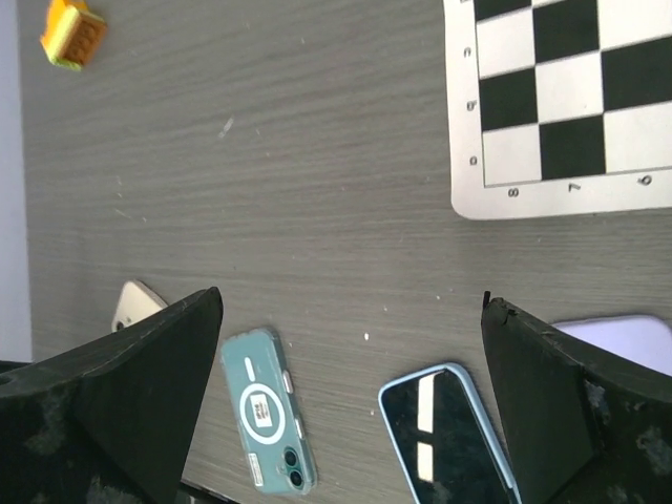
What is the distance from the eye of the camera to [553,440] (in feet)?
0.30

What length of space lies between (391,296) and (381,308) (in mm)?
13

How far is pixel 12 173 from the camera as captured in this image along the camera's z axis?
27.92 inches

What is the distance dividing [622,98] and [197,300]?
0.865 feet

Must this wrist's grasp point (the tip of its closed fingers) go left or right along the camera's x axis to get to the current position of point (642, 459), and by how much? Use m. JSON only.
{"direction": "right", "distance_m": 0.040}

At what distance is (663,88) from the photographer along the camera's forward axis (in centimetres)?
24.6

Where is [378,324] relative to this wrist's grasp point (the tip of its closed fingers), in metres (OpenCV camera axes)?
(0.030, 0.040, 0.210)

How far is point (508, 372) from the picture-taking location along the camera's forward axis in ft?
0.39

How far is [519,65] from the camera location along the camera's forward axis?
28.9 cm

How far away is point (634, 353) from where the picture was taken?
251mm

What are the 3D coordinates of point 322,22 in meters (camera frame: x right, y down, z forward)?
(-0.011, -0.190, 0.375)

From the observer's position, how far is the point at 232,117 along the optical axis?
0.44 meters

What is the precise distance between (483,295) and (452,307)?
1.00 inches

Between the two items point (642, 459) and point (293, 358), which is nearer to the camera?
point (642, 459)

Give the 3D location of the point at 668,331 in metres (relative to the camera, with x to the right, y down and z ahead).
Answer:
(0.186, 0.044, 0.243)

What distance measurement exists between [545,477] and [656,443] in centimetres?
4.3

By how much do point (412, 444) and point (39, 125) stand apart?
65.4 centimetres

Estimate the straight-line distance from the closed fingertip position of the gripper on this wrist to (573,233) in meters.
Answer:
0.20

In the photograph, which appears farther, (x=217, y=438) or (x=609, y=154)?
(x=217, y=438)

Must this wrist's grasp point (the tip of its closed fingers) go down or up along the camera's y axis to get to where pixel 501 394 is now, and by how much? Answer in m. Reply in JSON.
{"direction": "down", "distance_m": 0.023}

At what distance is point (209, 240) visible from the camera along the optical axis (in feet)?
1.52

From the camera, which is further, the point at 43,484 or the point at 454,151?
the point at 454,151

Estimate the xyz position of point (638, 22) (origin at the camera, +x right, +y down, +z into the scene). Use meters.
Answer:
(0.174, -0.132, 0.251)

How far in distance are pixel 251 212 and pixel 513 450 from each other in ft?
1.15

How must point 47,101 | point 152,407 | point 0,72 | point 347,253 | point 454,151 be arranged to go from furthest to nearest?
point 0,72
point 47,101
point 347,253
point 454,151
point 152,407

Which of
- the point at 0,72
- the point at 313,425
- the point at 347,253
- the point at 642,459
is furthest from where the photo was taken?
the point at 0,72

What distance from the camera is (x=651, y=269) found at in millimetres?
254
